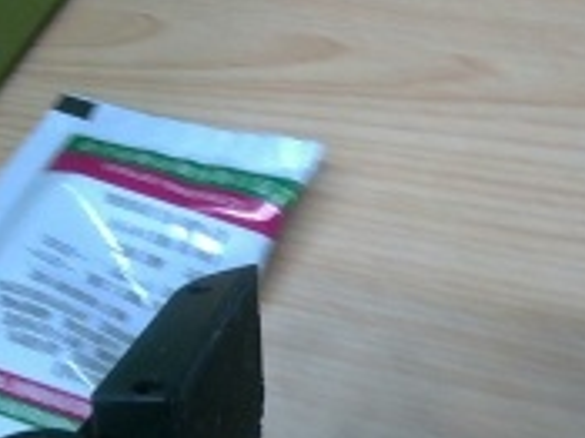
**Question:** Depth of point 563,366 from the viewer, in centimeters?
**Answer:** 12.4 cm.

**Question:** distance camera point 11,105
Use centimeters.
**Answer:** 18.9 cm.

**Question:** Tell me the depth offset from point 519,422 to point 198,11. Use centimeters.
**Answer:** 8.4 cm.

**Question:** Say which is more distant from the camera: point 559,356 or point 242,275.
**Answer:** Point 559,356.

